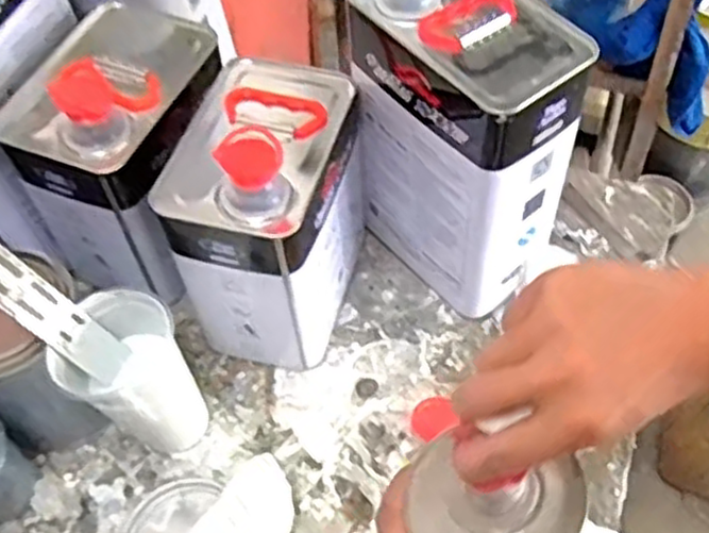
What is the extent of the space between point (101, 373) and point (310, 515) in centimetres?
18.6

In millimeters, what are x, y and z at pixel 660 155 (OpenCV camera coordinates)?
(658, -239, 1599)

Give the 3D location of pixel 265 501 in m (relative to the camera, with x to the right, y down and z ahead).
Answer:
(-0.065, 0.175, 0.589)

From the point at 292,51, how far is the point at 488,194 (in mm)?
620

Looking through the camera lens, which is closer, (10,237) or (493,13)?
(493,13)

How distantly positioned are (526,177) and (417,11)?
5.56 inches

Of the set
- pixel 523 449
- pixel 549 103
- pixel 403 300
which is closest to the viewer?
pixel 523 449

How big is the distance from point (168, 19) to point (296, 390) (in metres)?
0.326

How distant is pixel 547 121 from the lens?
524 millimetres

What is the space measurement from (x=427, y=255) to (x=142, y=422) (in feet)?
0.881

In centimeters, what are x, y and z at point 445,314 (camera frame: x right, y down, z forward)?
(8.4, 4.4, 70.2)

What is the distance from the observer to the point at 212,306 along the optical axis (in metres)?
0.634

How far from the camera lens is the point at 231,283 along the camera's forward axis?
1.930 feet

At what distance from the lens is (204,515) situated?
0.603 metres

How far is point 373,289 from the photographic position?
28.48 inches

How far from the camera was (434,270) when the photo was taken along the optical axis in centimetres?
69.7

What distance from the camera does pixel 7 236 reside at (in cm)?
67.5

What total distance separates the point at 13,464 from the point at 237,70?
0.335 m

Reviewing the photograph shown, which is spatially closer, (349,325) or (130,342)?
(130,342)

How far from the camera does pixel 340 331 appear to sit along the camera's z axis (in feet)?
2.302

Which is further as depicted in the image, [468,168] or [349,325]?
[349,325]

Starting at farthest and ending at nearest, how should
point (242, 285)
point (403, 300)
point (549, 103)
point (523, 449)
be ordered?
point (403, 300), point (242, 285), point (549, 103), point (523, 449)

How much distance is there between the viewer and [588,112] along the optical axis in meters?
1.456
